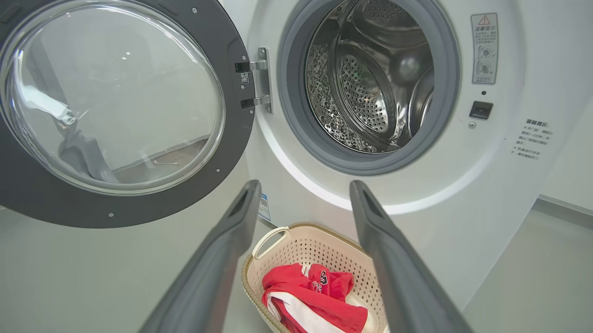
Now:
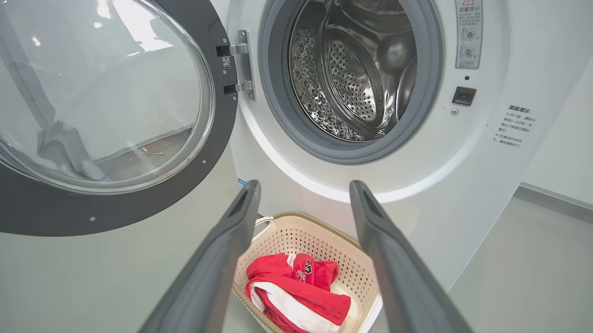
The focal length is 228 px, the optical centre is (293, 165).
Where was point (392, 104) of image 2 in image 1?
[404, 116]
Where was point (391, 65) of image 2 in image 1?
[403, 78]
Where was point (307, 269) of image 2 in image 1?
[323, 280]
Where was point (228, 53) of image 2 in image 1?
[247, 69]
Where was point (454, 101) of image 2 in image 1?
[471, 114]
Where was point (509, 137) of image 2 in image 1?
[527, 149]
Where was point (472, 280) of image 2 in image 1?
[490, 294]
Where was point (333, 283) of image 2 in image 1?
[348, 294]
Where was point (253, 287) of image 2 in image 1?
[269, 297]
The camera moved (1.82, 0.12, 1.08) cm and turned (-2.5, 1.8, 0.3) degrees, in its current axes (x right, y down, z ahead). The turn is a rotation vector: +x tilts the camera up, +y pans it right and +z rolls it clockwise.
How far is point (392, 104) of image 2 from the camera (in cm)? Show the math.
Match in image 1: (404, 116)
Lens distortion: small
With the camera's turn undone = (404, 116) rotated by (2.5, -1.8, -0.3) degrees = (396, 106)
Disparity in x = 396 - 392 = 4 px, too small to triangulate
Depth by eye ≈ 64.9 cm
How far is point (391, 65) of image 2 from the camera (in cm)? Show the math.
Match in image 1: (403, 78)
Lens distortion: small
With the camera's turn undone = (403, 78) rotated by (2.5, -1.8, -0.3) degrees = (396, 67)
Disparity in x = 396 - 391 = 5 px, too small to triangulate
Depth by eye ≈ 60.3 cm
